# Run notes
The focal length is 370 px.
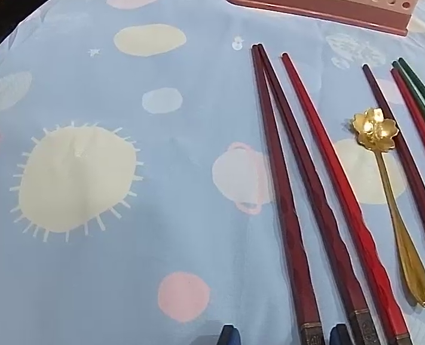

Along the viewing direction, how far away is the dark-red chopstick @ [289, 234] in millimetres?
146

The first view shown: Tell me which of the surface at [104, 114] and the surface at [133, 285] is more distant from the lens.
surface at [104, 114]

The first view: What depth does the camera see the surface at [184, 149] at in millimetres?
179

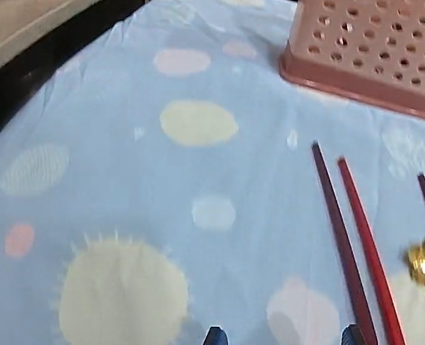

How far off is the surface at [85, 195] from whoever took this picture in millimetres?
193

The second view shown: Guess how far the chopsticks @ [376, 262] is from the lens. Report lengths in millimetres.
170

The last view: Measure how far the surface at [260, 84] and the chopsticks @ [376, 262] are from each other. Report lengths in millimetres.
173

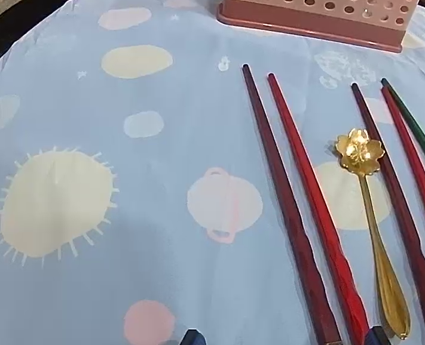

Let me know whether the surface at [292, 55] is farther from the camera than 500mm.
no

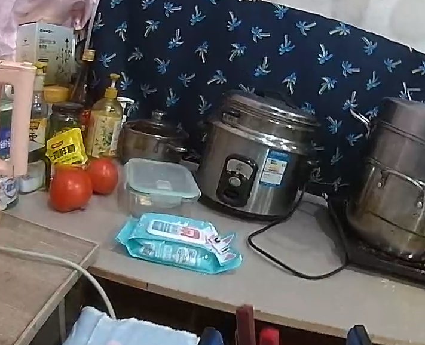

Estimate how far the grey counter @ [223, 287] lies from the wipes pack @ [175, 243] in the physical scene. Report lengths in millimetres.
101

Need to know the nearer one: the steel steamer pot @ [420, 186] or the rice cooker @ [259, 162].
steel steamer pot

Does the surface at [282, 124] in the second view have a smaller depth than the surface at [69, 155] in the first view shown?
no

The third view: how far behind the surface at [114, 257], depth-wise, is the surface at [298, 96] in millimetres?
90

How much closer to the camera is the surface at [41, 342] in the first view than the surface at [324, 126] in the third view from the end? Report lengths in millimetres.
144

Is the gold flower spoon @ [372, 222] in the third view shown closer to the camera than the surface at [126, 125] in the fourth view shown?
yes

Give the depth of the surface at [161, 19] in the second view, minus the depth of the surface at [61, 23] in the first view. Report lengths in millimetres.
108

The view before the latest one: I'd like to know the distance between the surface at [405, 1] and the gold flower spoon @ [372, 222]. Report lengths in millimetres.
249

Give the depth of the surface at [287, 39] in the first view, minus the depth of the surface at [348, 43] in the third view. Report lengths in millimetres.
-45

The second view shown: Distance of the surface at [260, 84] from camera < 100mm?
no

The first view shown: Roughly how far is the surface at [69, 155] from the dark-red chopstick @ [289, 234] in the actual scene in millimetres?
112

